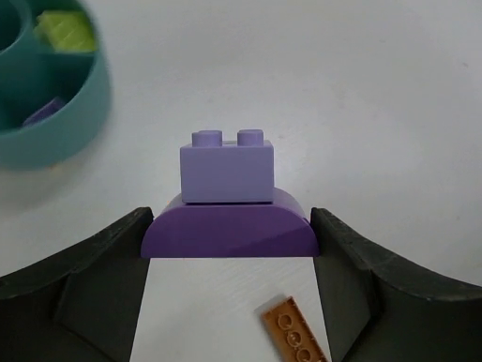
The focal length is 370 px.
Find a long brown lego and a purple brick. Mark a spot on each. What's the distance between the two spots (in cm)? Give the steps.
Long brown lego: at (284, 321), depth ~ 32.1 cm
Purple brick: at (221, 171), depth ~ 12.5 cm
Offset in the image plane ~ 13.6 cm
Depth offset = 32.1 - 12.5 = 19.6 cm
Total distance = sqrt(offset in the image plane**2 + depth offset**2) = sqrt(13.6**2 + 19.6**2) = 23.9 cm
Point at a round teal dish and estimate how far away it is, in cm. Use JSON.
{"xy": [28, 67], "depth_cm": 26.7}
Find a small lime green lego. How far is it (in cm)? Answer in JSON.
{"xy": [67, 32], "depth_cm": 29.4}
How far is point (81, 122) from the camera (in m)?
0.290
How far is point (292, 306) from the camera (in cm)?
32.6
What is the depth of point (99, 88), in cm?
29.1
